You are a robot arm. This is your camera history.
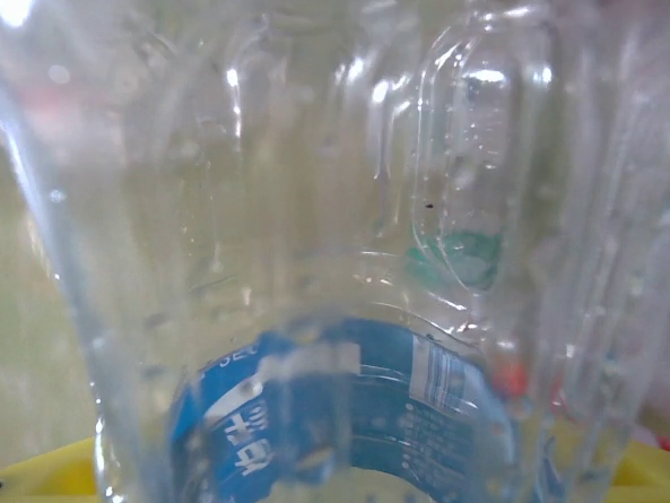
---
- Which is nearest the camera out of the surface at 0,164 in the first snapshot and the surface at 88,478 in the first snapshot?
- the surface at 88,478 in the first snapshot
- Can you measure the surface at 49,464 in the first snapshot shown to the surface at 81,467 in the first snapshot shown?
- 0.005 m
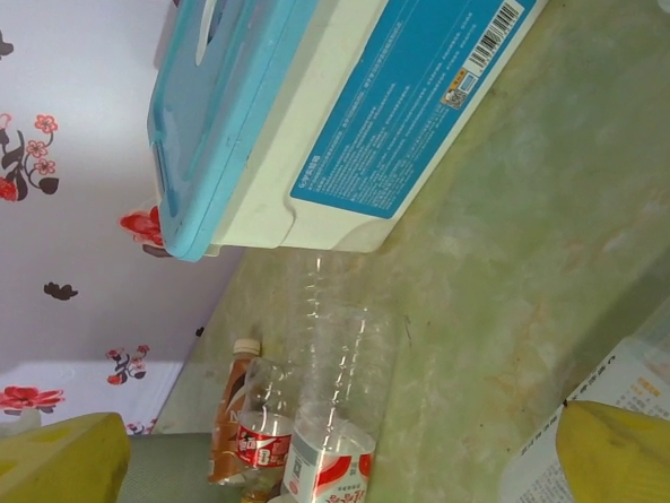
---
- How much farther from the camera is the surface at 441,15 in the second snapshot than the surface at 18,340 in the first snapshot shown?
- 0.062 m
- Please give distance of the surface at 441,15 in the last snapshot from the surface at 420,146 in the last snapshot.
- 0.090 m
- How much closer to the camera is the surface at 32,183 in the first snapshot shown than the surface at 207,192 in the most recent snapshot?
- 0.065 m
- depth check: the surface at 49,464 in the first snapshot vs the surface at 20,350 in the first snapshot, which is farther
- the surface at 20,350 in the first snapshot
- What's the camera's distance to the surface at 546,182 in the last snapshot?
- 0.279 m
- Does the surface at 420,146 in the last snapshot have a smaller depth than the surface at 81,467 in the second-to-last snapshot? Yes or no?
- no
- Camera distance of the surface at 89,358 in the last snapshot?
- 0.718 m
